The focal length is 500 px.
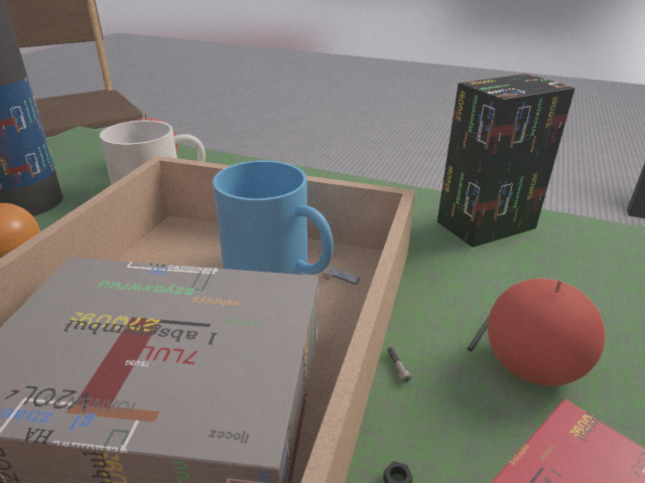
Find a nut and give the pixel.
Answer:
[399,471]

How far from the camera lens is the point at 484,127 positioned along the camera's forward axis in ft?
1.637

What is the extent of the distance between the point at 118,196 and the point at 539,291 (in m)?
0.402

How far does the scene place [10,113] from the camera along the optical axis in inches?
21.56

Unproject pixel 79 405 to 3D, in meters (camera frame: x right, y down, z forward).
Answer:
(-0.140, 0.094, 0.287)

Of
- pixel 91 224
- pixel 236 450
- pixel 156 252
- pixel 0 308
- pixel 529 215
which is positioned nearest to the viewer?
pixel 236 450

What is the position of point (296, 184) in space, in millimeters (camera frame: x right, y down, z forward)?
(-25, -55, 485)

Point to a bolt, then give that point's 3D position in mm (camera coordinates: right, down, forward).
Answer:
(399, 366), at (61, 99, 395)

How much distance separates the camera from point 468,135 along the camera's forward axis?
52.2 centimetres

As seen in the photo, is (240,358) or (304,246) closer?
(240,358)

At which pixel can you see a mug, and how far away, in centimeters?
(267,220), 43.2 centimeters

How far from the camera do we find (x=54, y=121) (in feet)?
5.973

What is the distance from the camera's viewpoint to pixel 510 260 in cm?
53.8

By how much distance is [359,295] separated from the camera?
479mm

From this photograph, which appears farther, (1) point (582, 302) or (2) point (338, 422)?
(1) point (582, 302)

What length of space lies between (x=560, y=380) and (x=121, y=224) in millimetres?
430

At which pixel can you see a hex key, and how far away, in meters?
(341, 275), 0.496 meters

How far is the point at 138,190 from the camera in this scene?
21.25 inches

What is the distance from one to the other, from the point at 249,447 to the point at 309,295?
133 mm

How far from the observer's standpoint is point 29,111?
0.569 meters

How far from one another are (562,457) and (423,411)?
0.129 metres
